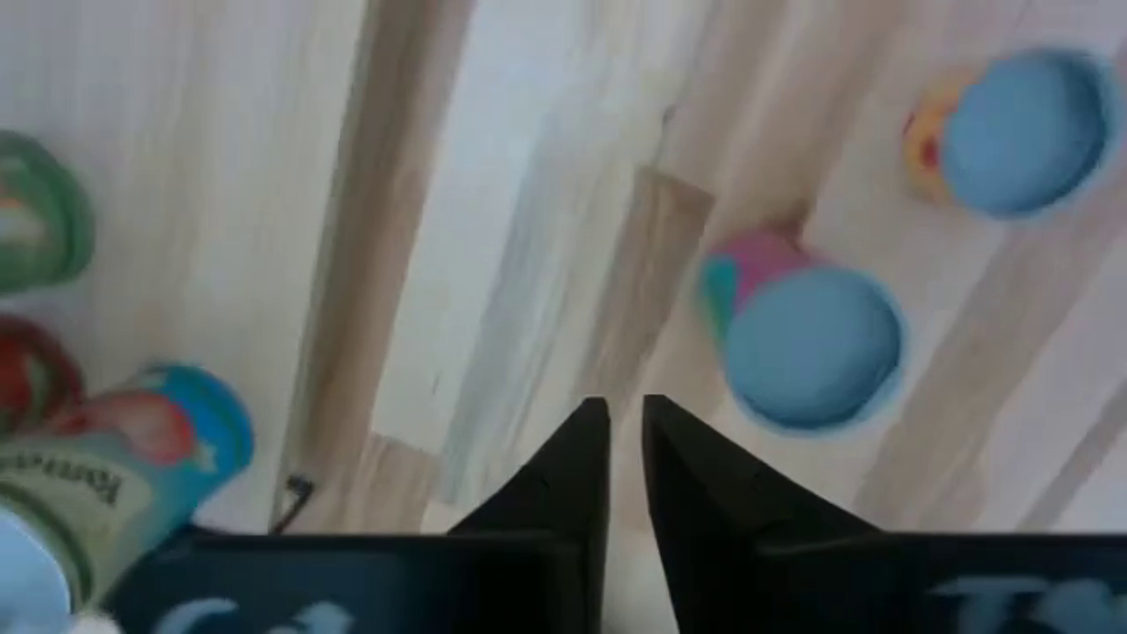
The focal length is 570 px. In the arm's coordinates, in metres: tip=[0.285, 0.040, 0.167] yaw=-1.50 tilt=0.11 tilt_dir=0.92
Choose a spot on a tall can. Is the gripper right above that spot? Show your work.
Tall can: pixel (111, 474)
Spot straight below the gripper: (621, 262)
Error right in the picture ≈ -0.182 m
Error up in the picture ≈ -0.059 m
Picture right, in the arm's axes = (cos(yaw), sin(yaw)) = (cos(-1.50), sin(-1.50)) = (0.071, -0.997)
Picture up, in the arm's axes = (-sin(yaw), cos(yaw)) = (0.997, 0.071)
Move = error right * picture right + error up * picture up = -0.182 * (0.071, -0.997) + (-0.059) * (0.997, 0.071) = (-0.072, 0.177) m
New position = tip + move = (0.285, 0.040) + (-0.072, 0.177) = (0.213, 0.217) m
Distance to move = sqrt((-0.072)^2 + 0.177^2) = 0.191 m
Lined up (within 0.02 m)? 0.191 >= 0.02, so no
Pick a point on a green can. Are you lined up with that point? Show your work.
Green can: pixel (44, 208)
Spot straight below the gripper: (621, 262)
Error right in the picture ≈ -0.229 m
Error up in the picture ≈ 0.031 m
Picture right, in the arm's axes = (cos(yaw), sin(yaw)) = (cos(-1.50), sin(-1.50)) = (0.071, -0.997)
Picture up, in the arm's axes = (-sin(yaw), cos(yaw)) = (0.997, 0.071)
Move = error right * picture right + error up * picture up = -0.229 * (0.071, -0.997) + 0.031 * (0.997, 0.071) = (0.015, 0.231) m
New position = tip + move = (0.285, 0.040) + (0.015, 0.231) = (0.300, 0.271) m
Distance to move = sqrt(0.015^2 + 0.231^2) = 0.231 m
Lined up (within 0.02 m)? 0.231 >= 0.02, so no
